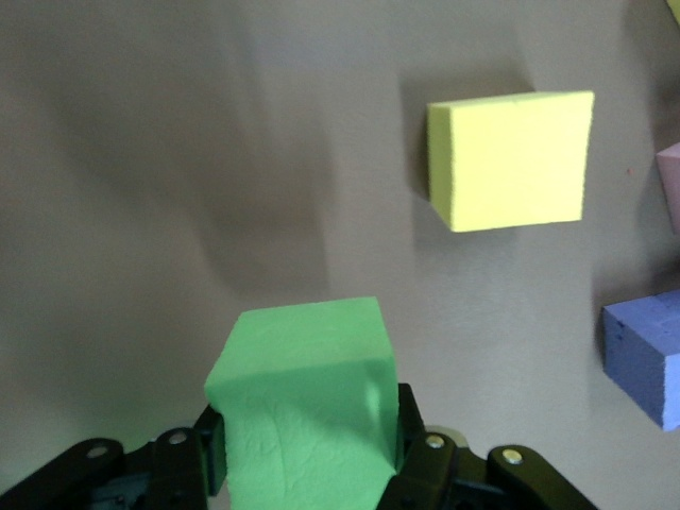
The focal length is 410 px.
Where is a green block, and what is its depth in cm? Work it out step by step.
Pixel: (301, 383)
Endpoints: (224, 419), (398, 399)
Size in pixels = √((398 − 224)² + (419 − 399)²) = 175 px
Real size ≈ 5.3 cm
Depth = focal length × real size / size in pixels = 410 × 5.3 / 175 = 12.4 cm
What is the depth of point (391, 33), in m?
0.22
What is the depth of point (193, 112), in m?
0.24
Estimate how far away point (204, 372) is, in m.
0.30
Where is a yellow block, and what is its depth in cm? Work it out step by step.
Pixel: (508, 154)
Endpoints: (507, 96), (519, 225)
Size in pixels = √((519 − 507)² + (225 − 96)²) = 130 px
Real size ≈ 6.0 cm
Depth = focal length × real size / size in pixels = 410 × 6.0 / 130 = 18.9 cm
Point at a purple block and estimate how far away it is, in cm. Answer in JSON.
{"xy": [641, 326], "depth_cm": 25.8}
